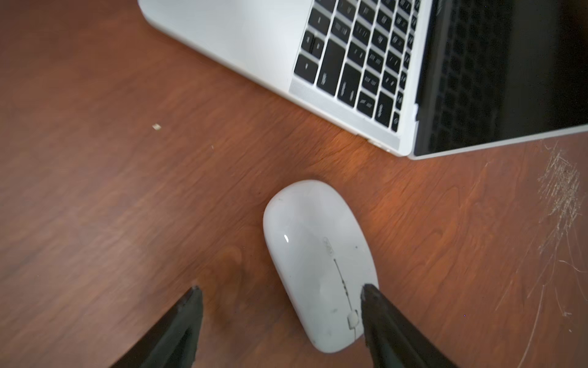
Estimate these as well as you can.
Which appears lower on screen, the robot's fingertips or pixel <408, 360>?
pixel <408, 360>
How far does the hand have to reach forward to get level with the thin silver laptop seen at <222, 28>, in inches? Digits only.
4
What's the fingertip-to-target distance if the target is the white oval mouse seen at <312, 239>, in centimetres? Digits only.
4
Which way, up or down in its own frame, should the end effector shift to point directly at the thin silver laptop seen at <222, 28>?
up
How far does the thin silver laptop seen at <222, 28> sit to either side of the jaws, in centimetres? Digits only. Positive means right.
-4
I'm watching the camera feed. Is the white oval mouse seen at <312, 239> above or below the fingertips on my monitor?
above
